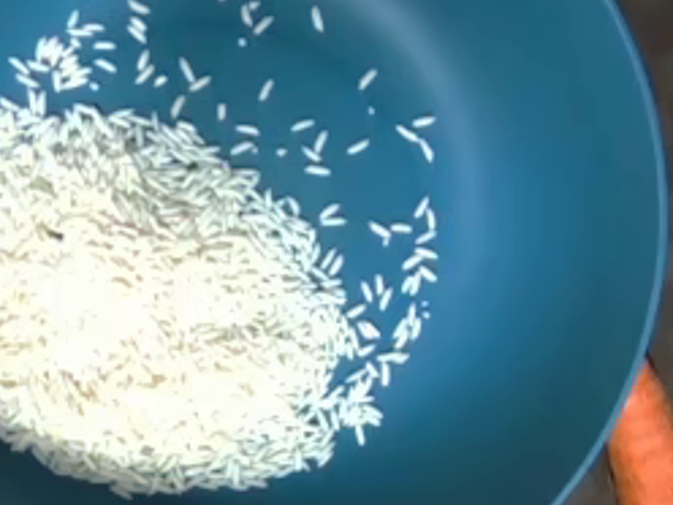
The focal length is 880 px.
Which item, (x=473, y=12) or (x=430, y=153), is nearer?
(x=473, y=12)

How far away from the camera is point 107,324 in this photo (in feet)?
0.75

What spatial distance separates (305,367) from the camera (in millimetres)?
249

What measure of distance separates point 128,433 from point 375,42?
125mm

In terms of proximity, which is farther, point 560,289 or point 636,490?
point 636,490

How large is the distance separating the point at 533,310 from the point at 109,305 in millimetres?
112

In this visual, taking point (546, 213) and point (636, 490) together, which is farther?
point (636, 490)

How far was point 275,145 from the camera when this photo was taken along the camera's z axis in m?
0.24

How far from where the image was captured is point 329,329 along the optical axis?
0.25m

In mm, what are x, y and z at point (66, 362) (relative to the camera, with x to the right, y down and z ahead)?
(-72, 29, 226)

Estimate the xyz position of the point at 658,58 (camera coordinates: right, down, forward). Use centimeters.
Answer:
(8.8, -5.4, 27.5)

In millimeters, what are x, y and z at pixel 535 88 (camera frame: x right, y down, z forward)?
(48, -40, 236)

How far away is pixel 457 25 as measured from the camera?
23.9 centimetres

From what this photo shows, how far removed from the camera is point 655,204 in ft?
0.73

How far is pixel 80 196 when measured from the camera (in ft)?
0.74

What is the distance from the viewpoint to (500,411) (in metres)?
0.24

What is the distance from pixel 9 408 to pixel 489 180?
0.14 m

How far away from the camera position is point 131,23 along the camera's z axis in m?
0.23

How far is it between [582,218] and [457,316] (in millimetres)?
43
